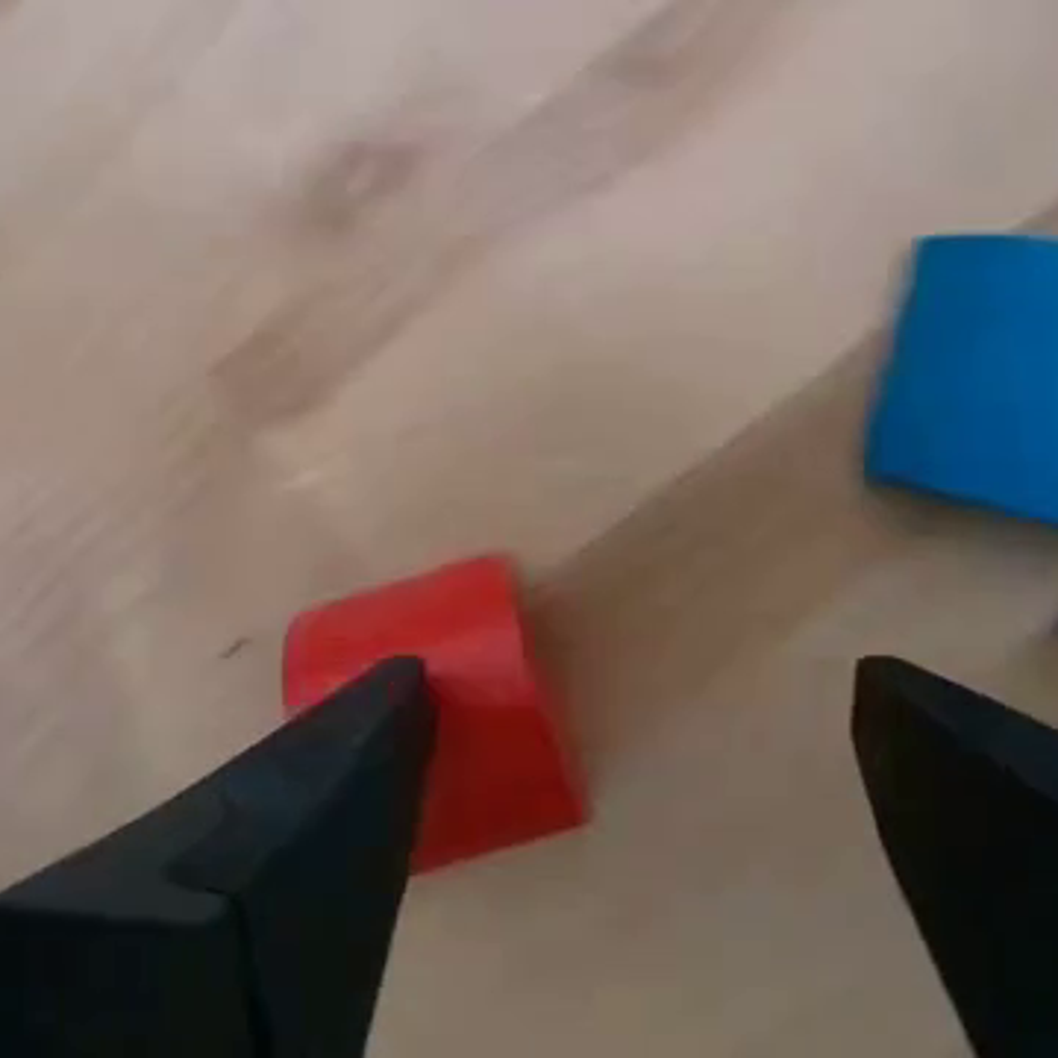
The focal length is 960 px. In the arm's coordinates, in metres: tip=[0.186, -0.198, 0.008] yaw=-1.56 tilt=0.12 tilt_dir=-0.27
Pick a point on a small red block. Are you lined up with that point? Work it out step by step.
Small red block: pixel (454, 700)
Spot straight below the gripper: (612, 644)
Gap right in the picture ≈ -0.020 m
Gap up in the picture ≈ 0.001 m
Picture right, in the arm's axes = (cos(yaw), sin(yaw)) = (cos(-1.56), sin(-1.56)) = (0.011, -1.000)
Picture up, in the arm's axes = (-sin(yaw), cos(yaw)) = (1.000, 0.011)
Move = gap right × picture right + gap up × picture up = -0.020 × (0.011, -1.000) + 0.001 × (1.000, 0.011) = (0.001, 0.020) m
Goal = tip + move = (0.186, -0.198) + (0.001, 0.020) = (0.187, -0.178) m
Length of the move = √(0.001² + 0.020²) = 0.02002 m
Lined up (within 0.02 m)? 0.02002 ≥ 0.02, so no
